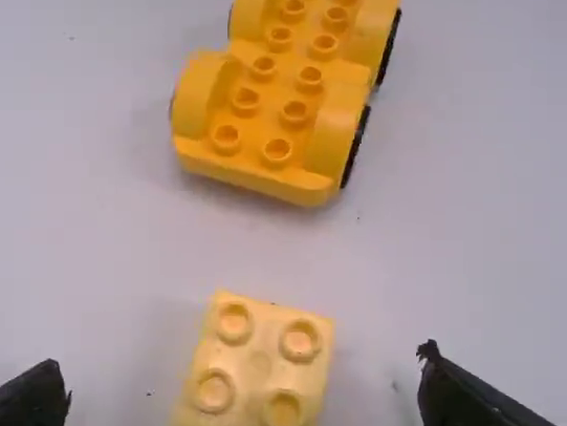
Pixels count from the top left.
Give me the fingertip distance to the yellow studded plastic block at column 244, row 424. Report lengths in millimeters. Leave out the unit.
13
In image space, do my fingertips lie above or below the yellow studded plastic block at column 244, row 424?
above
